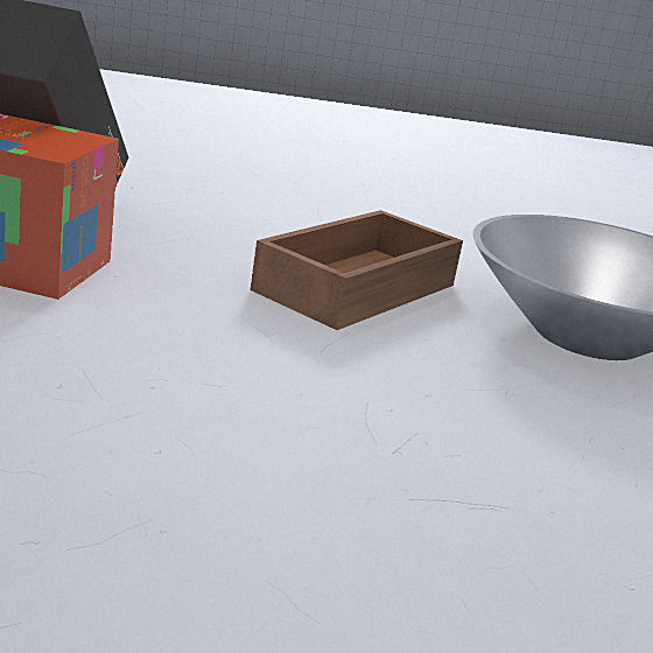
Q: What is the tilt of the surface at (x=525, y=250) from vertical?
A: 44 deg.
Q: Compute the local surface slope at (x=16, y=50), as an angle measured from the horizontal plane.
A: 40 deg.
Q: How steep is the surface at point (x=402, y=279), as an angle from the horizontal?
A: 90 deg.
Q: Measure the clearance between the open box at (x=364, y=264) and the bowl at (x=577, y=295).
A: 15 mm.
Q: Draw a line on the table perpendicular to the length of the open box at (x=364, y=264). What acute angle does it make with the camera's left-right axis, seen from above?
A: 34 deg.
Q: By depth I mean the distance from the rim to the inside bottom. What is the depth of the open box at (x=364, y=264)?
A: 19 mm.
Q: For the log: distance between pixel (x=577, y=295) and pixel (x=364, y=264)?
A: 119 mm.
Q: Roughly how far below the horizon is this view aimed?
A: 24 deg.
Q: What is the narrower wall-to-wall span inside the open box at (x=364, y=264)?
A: 40 mm.
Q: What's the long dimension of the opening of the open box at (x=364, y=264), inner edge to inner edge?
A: 82 mm.
